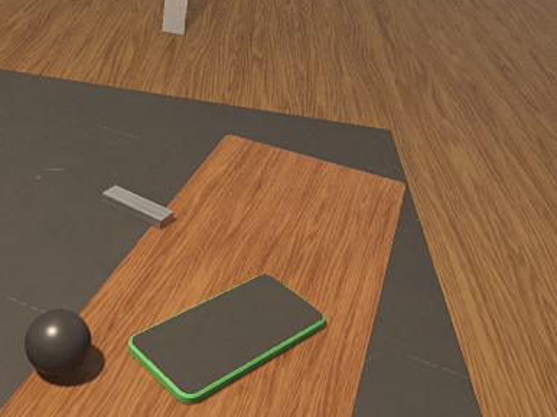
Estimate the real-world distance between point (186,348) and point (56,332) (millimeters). 95
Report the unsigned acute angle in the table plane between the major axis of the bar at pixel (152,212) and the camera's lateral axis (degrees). 27
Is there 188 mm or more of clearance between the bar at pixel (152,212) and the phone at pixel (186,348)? No.
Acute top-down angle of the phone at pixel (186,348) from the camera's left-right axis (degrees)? 46
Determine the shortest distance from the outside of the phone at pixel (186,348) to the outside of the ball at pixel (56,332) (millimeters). 30
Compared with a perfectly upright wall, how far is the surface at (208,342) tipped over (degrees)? 90
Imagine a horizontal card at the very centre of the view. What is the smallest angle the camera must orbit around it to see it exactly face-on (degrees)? 59
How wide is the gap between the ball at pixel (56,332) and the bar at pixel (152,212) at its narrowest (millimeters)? 163
